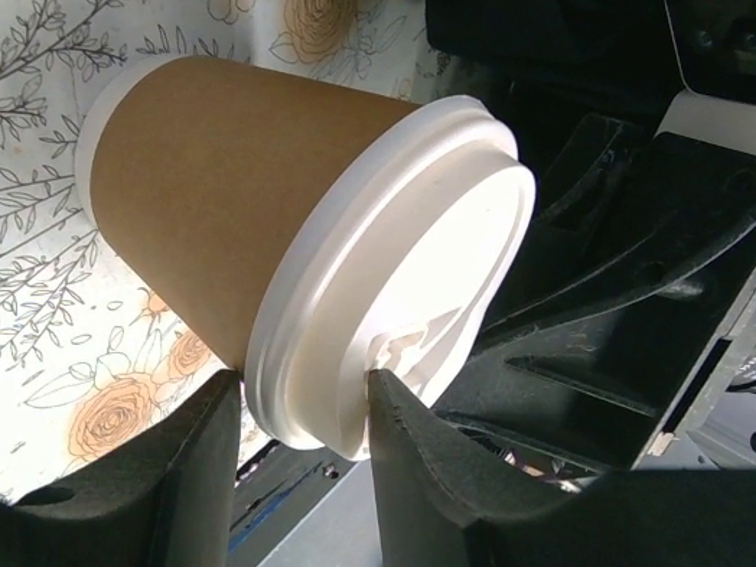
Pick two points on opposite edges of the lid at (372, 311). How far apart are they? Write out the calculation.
Actual size ~ 8.6 cm
Endpoints: (304, 447), (477, 103)
Size in pixels = sqrt((477 - 304)**2 + (447 - 103)**2) = 385 px
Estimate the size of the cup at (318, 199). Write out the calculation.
Actual size ~ 11.1 cm
Endpoints: (201, 57), (459, 369)
Size in pixels = sqrt((459 - 201)**2 + (369 - 57)**2) = 405 px
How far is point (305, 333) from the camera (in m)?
0.123
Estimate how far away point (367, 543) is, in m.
0.672
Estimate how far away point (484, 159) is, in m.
0.127
